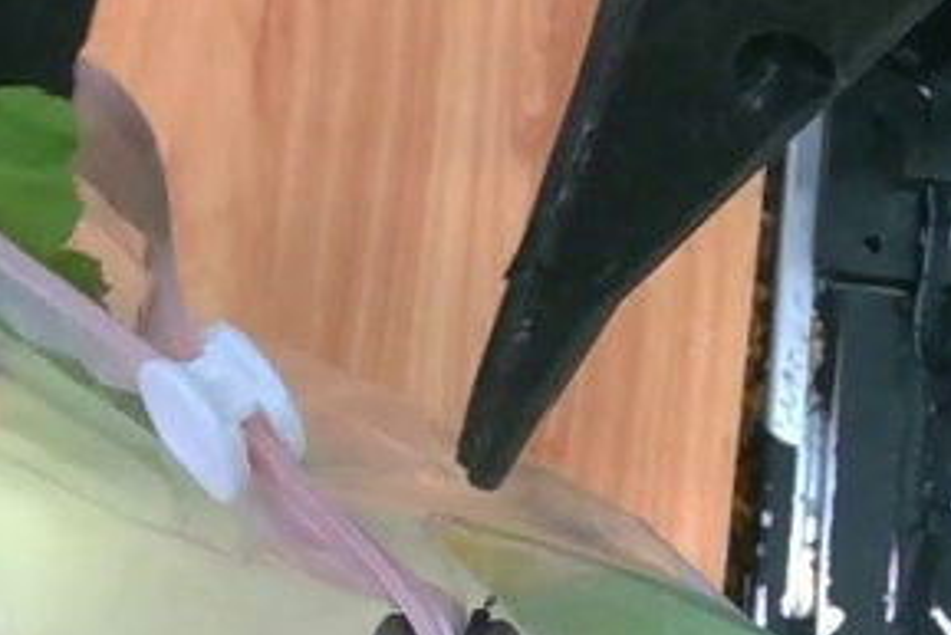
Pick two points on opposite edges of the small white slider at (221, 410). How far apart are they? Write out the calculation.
True size ≈ 1.3 cm
Endpoints: (169, 446), (278, 373)
Size in pixels = √((278 - 169)² + (446 - 373)²) = 131 px
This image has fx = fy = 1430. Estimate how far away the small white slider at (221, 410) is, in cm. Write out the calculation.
Distance = focal length × true size / size in pixels = 1430 × 1.3 / 131 = 14.2 cm
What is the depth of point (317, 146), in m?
0.454
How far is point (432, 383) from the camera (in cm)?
43.6
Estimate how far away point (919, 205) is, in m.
0.437
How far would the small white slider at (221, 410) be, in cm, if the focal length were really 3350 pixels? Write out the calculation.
Distance = focal length × true size / size in pixels = 3350 × 1.3 / 131 = 33.2 cm
